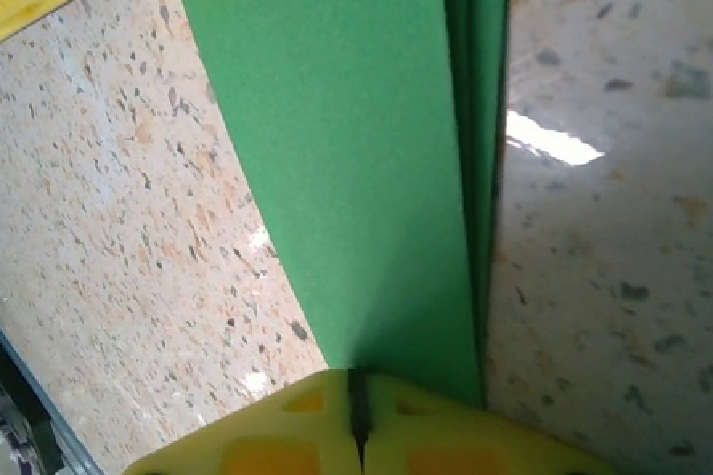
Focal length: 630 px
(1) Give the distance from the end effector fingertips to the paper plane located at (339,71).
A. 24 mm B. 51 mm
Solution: B.
